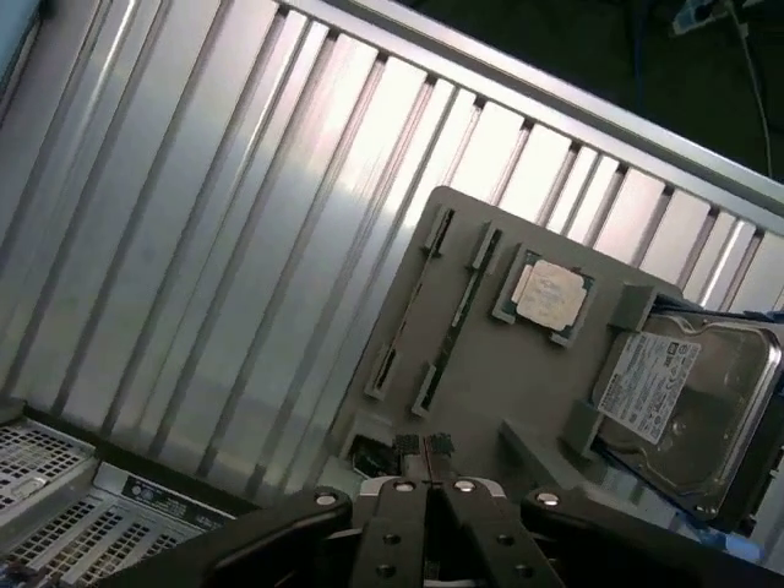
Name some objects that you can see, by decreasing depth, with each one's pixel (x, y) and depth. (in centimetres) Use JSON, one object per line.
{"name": "computer processor chip", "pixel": [549, 295], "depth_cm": 34.5}
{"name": "gray perforated metal case", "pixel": [70, 516], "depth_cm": 30.8}
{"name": "silver hard drive", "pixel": [684, 401], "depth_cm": 26.1}

